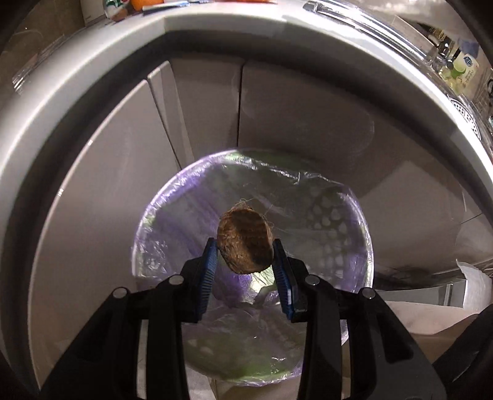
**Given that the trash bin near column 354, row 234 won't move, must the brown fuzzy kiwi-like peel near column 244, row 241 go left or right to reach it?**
right

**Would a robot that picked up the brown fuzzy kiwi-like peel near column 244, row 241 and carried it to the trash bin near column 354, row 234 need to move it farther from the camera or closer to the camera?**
farther

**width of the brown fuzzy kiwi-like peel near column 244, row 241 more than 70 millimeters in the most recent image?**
Nope.

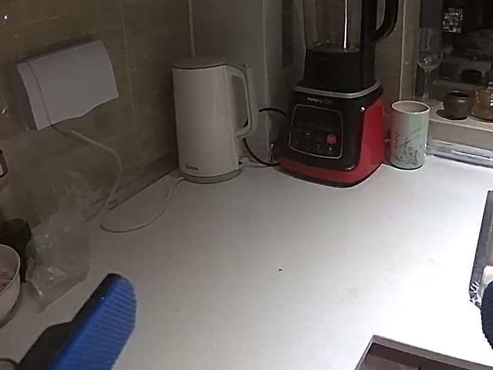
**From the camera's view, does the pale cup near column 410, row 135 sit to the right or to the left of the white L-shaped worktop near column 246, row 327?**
right

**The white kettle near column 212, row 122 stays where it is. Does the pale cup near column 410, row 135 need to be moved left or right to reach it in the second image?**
left

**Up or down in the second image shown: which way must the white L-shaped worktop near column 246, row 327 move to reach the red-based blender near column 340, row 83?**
up

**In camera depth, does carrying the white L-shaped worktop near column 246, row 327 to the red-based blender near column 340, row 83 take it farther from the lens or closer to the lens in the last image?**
farther

